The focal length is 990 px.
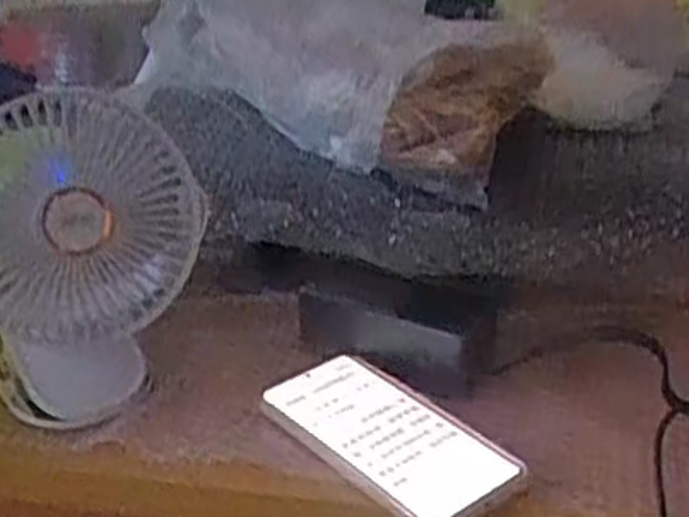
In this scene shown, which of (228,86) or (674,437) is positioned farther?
(228,86)

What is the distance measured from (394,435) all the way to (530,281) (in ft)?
0.558

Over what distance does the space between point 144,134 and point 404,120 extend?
17.5cm

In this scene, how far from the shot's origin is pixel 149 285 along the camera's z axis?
600 mm

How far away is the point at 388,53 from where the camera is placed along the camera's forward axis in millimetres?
660

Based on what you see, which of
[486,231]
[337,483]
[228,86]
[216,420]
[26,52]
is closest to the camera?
[337,483]

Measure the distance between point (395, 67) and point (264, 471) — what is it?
0.276 metres

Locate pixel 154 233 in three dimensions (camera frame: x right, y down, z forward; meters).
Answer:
(-0.113, -0.015, 0.590)

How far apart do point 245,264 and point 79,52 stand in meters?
0.371

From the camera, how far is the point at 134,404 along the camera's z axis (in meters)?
0.615

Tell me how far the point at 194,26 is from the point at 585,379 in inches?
16.48

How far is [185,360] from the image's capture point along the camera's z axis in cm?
67.1

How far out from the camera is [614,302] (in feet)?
2.409

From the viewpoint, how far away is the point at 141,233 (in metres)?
0.592

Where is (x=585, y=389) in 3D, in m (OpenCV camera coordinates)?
(0.147, 0.080, 0.605)

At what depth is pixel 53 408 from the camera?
1.982 feet

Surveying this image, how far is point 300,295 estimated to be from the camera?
2.273 ft

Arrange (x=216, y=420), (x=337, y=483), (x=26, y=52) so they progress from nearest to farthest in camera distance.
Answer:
(x=337, y=483), (x=216, y=420), (x=26, y=52)

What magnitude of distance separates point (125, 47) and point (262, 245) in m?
0.364

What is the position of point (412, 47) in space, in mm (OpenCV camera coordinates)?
(45, -139, 651)

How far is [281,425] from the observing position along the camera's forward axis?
1.994ft

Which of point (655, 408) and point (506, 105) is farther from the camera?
point (506, 105)

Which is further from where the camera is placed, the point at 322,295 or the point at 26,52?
the point at 26,52
